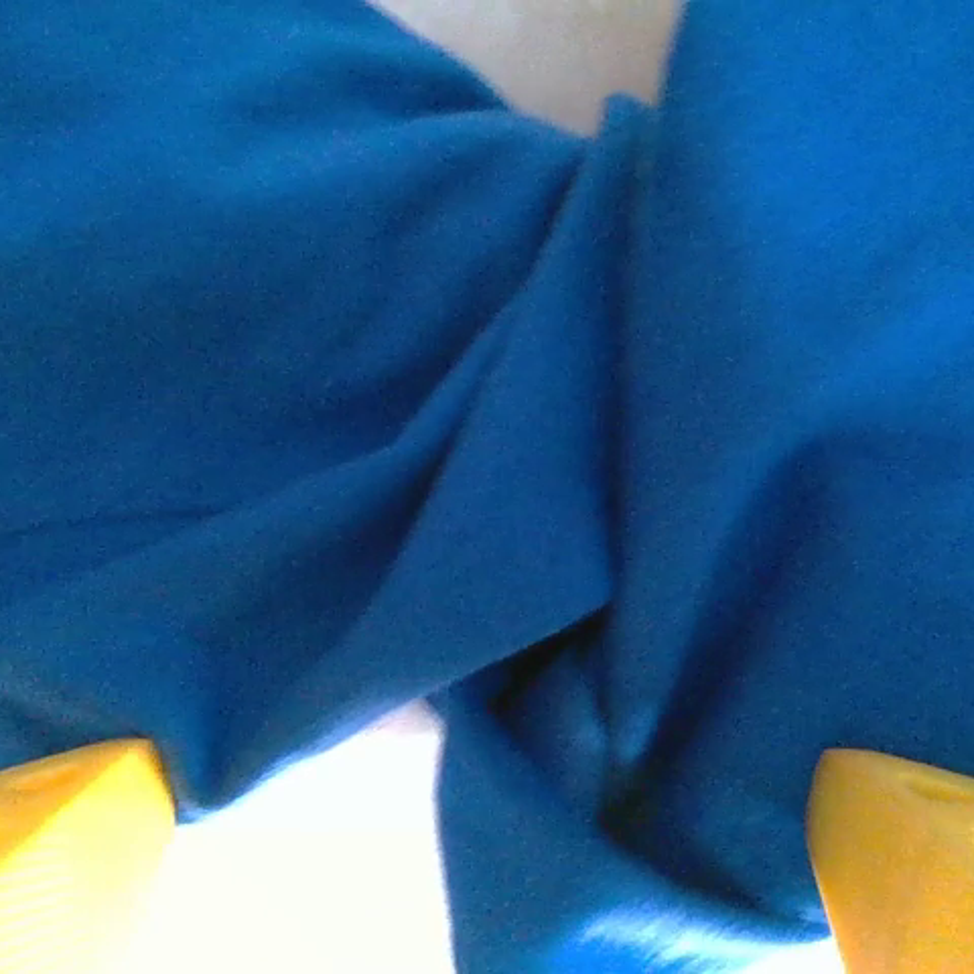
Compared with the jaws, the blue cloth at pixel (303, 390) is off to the left.
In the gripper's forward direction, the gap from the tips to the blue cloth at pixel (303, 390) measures 1.2 inches.
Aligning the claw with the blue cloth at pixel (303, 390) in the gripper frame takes 1.0 inches to the left and 1.5 inches up.
